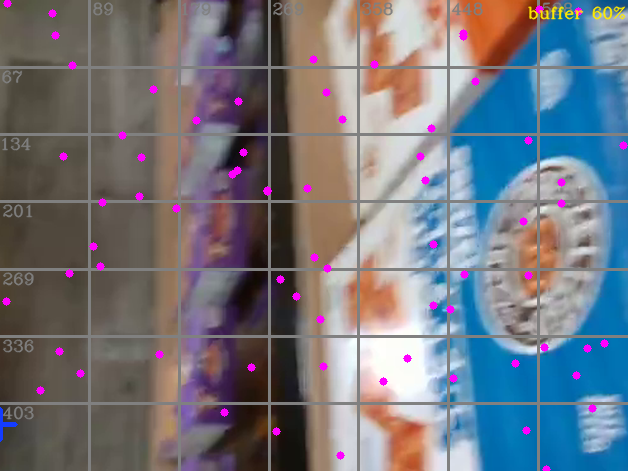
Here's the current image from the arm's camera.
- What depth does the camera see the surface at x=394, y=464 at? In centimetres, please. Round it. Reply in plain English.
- Depth: 30 cm.
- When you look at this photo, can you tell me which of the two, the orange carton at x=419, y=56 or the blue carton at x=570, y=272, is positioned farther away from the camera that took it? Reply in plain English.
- The orange carton is farther.
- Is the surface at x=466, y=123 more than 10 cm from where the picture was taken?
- Yes.
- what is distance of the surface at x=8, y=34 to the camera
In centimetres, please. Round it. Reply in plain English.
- The camera is 129 cm from the surface at x=8, y=34.
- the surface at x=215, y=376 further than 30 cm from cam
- Yes.
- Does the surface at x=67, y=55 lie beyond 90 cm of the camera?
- Yes.
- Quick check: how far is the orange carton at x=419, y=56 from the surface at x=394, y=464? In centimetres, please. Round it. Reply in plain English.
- Straight line: 19 cm.
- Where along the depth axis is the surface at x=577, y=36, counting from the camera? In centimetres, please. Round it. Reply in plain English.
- 23 cm, roughly.
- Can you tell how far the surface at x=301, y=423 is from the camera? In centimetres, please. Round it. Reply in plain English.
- Its depth is about 39 cm.
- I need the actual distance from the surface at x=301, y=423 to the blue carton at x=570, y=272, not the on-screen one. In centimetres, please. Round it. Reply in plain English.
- ~21 cm
